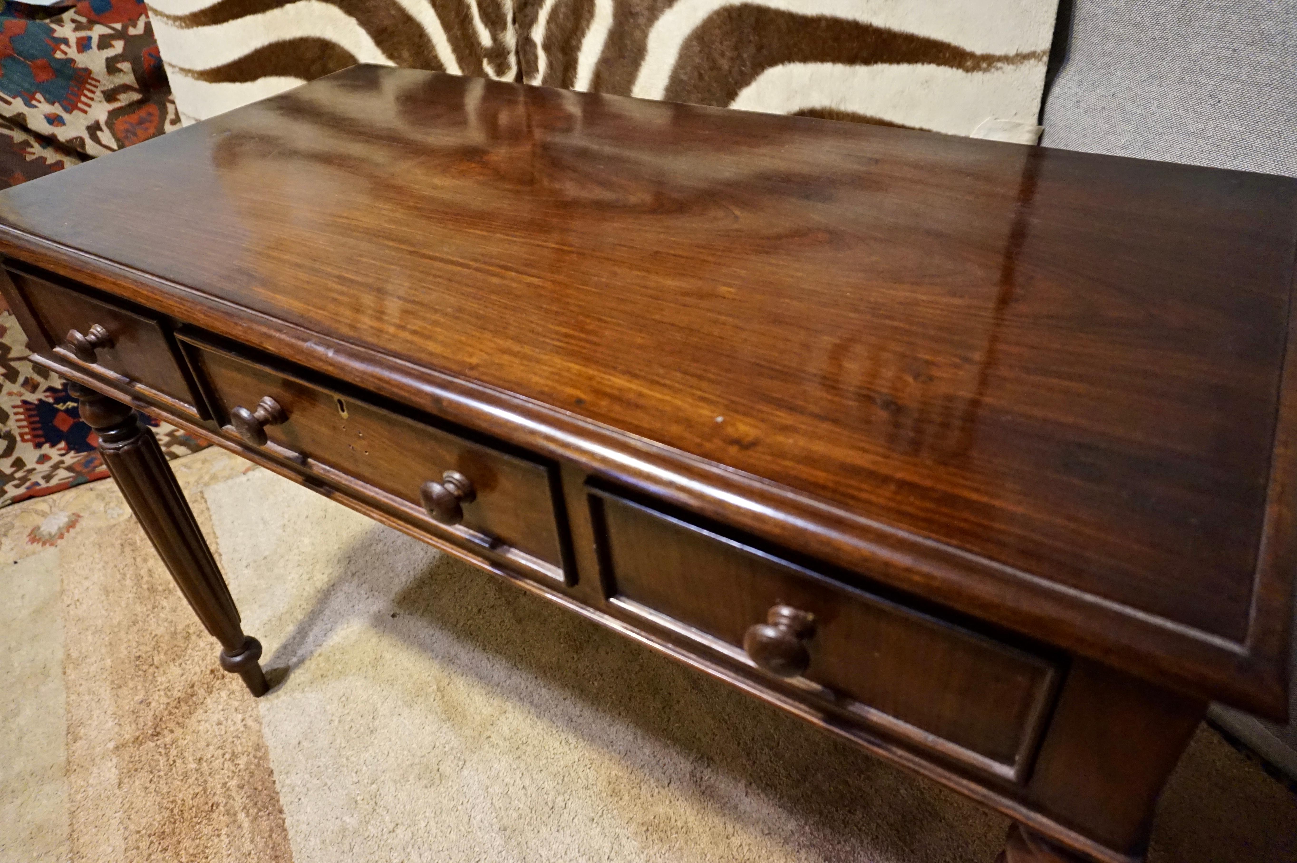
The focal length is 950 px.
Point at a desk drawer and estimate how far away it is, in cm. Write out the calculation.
Location: (839, 647)
Edges: (598, 534), (1038, 728)
Apparent size = sqrt((1038 - 598)^2 + (728 - 534)^2) = 481 px
True size: about 27.0 cm
Distance = focal length * true size / apparent size = 950 * 27.0 / 481 = 53.3 cm
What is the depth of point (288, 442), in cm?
73.9
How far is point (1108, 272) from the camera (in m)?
0.631
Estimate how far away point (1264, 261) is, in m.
0.631
